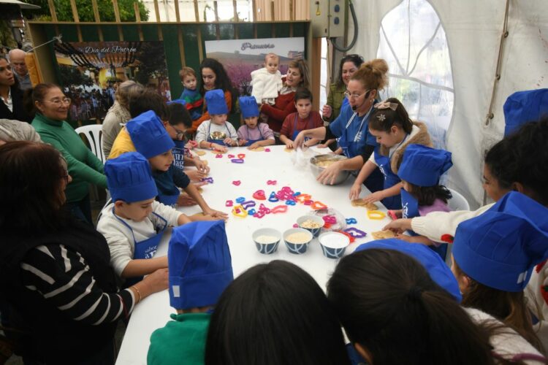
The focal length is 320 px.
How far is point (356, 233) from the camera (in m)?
1.612
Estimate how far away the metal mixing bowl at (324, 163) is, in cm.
231.7
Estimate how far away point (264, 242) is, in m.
1.476
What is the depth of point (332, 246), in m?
1.453
